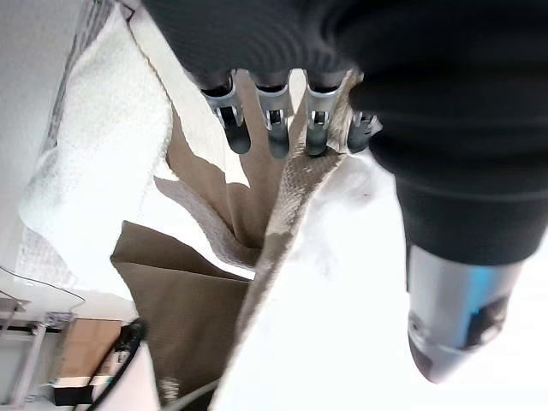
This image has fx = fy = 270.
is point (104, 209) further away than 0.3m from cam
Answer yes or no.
Yes
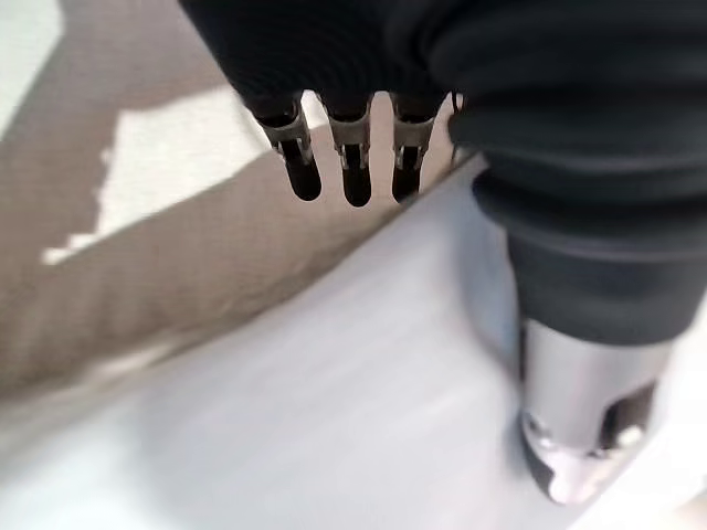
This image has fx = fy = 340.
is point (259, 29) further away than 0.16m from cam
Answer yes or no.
No
